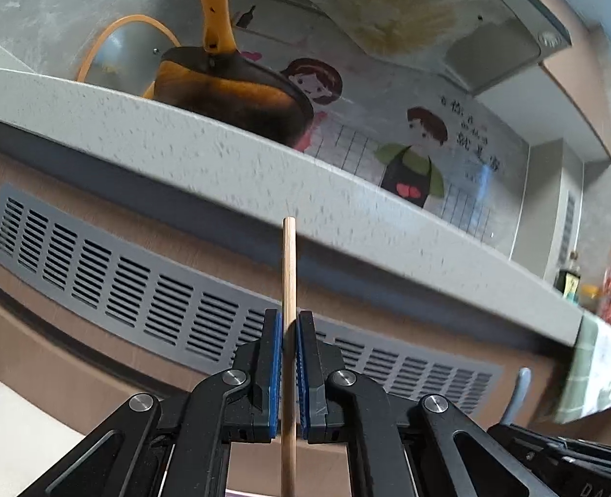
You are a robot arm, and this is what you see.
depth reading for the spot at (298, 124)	0.458 m
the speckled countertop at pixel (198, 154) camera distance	0.188 m
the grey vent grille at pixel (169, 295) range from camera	0.212 m
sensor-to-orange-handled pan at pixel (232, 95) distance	0.367 m
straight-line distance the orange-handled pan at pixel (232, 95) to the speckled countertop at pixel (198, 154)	0.233 m
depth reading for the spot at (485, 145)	0.894 m
